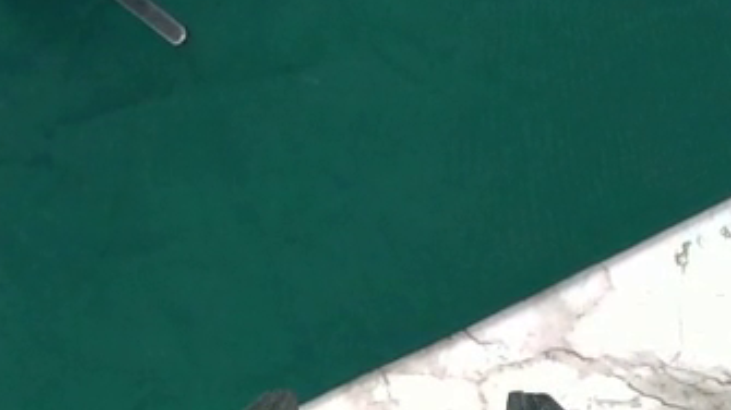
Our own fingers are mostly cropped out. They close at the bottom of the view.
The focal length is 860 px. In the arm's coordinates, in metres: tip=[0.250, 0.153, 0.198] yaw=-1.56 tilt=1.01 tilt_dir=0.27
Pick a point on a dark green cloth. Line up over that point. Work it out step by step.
Dark green cloth: pixel (511, 18)
Where the gripper would land: (604, 383)
Offset right in the picture ≈ -0.030 m
Offset up in the picture ≈ 0.141 m
Picture right, in the arm's axes = (cos(yaw), sin(yaw)) = (cos(-1.56), sin(-1.56)) = (0.011, -1.000)
Picture up, in the arm's axes = (-sin(yaw), cos(yaw)) = (1.000, 0.011)
Move = offset right · picture right + offset up · picture up = -0.030 · (0.011, -1.000) + 0.141 · (1.000, 0.011) = (0.141, 0.032) m
Goal = tip + move = (0.250, 0.153) + (0.141, 0.032) = (0.391, 0.185) m
Distance to move = √(0.141² + 0.032²) = 0.145 m
Lined up before moving (within 0.02 m)? 0.145 ≥ 0.02, so no
